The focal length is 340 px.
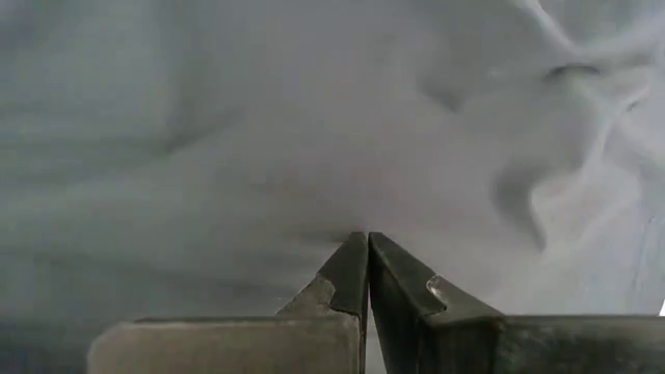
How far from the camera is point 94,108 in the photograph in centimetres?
11.3

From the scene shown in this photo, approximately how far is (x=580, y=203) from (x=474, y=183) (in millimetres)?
77

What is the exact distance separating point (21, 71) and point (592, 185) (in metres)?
0.27

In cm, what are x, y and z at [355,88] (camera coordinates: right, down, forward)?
(0.8, -4.2, 14.0)

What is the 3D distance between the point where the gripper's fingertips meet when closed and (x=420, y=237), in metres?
0.06

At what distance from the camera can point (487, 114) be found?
167 mm

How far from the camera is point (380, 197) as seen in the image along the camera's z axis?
14.6 cm

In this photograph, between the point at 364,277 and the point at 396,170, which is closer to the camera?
the point at 364,277

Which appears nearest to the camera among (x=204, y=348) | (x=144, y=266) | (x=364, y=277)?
(x=204, y=348)

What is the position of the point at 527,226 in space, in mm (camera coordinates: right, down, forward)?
(101, 19, 176)

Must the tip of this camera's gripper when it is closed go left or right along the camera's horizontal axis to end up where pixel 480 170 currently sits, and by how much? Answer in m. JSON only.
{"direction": "right", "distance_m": 0.062}

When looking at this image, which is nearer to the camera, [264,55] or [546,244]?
[264,55]

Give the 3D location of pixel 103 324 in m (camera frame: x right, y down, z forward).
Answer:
(-0.081, 0.047, 0.117)

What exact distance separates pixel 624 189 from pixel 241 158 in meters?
0.23

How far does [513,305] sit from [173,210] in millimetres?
175

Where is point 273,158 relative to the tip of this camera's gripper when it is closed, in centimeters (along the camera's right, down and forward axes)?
(-3.4, -3.1, 2.2)

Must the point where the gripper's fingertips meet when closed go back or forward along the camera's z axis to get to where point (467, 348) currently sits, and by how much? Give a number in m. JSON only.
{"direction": "back", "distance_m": 0.068}

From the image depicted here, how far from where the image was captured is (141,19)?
0.12 metres

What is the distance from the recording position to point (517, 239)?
17.6 cm

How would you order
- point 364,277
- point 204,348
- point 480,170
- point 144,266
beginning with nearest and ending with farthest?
1. point 204,348
2. point 364,277
3. point 144,266
4. point 480,170

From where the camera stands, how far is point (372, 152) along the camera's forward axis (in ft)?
0.47

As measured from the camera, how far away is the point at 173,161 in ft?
0.40

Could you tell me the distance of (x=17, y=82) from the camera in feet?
0.34

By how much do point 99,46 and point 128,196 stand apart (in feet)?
0.17

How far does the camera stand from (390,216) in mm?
149

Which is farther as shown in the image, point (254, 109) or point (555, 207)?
point (555, 207)

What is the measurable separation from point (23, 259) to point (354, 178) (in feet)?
0.39
